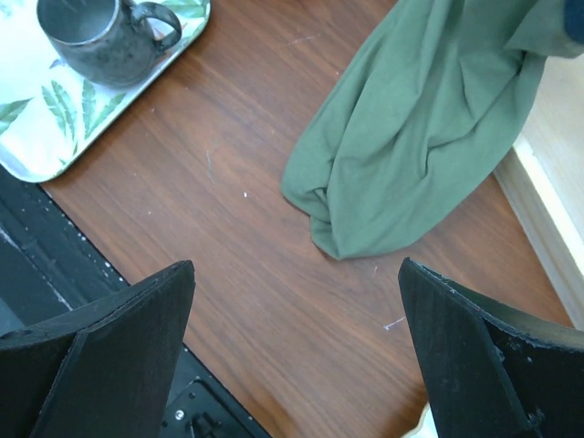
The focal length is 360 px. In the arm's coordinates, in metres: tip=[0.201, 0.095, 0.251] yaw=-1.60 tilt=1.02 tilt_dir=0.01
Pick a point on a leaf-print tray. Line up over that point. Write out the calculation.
Leaf-print tray: at (53, 111)
Spot straight below the gripper: (309, 272)
Gap right in the image: about -0.303 m
Gap up in the image: about 0.185 m
Image right, in the arm's axes = (cos(yaw), sin(yaw)) = (cos(-1.60), sin(-1.60)) = (-0.029, -1.000)
Image up, in the arm's axes = (-sin(yaw), cos(yaw)) = (1.000, -0.029)
Move = gap right * image right + gap up * image up = -0.303 * (-0.029, -1.000) + 0.185 * (1.000, -0.029) = (0.194, 0.298) m
New position = tip + move = (0.201, 0.095) + (0.194, 0.298) = (0.395, 0.393) m
Distance to move = sqrt(0.194^2 + 0.298^2) = 0.356 m
Already lined up (within 0.02 m)? 0.356 >= 0.02, so no
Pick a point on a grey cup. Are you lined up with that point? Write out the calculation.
Grey cup: at (104, 36)
Spot straight below the gripper: (309, 272)
Gap right in the image: about -0.190 m
Gap up in the image: about 0.218 m
Image right, in the arm's axes = (cos(yaw), sin(yaw)) = (cos(-1.60), sin(-1.60)) = (-0.029, -1.000)
Image up, in the arm's axes = (-sin(yaw), cos(yaw)) = (1.000, -0.029)
Move = gap right * image right + gap up * image up = -0.190 * (-0.029, -1.000) + 0.218 * (1.000, -0.029) = (0.224, 0.184) m
New position = tip + move = (0.201, 0.095) + (0.224, 0.184) = (0.425, 0.279) m
Distance to move = sqrt(0.224^2 + 0.184^2) = 0.290 m
Lined up (within 0.02 m)? 0.290 >= 0.02, so no
